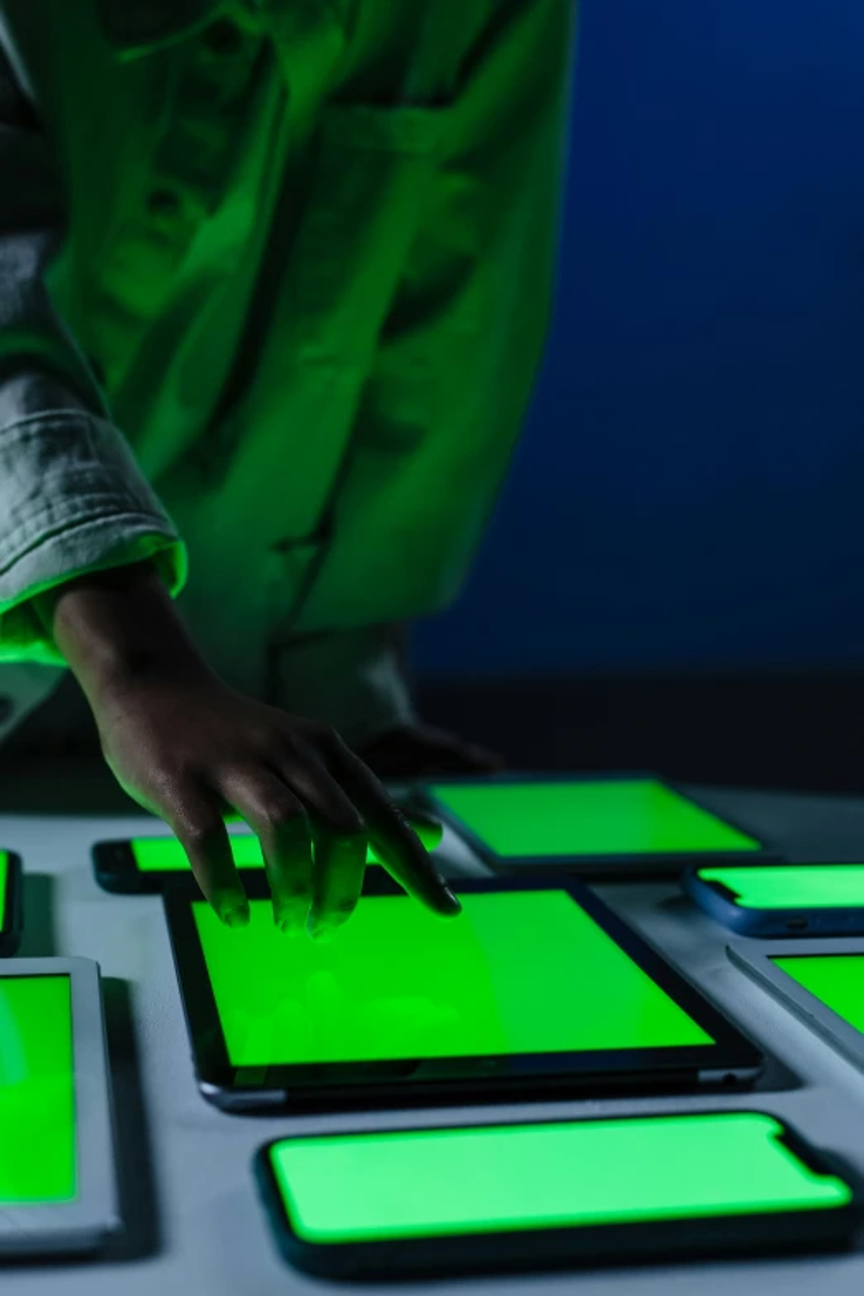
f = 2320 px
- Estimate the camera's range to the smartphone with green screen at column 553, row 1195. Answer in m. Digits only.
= 0.586
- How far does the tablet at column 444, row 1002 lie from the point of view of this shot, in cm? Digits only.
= 71.0
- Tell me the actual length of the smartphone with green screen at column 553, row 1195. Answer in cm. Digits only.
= 15.0
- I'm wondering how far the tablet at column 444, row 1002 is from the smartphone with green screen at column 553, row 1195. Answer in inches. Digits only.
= 5.1
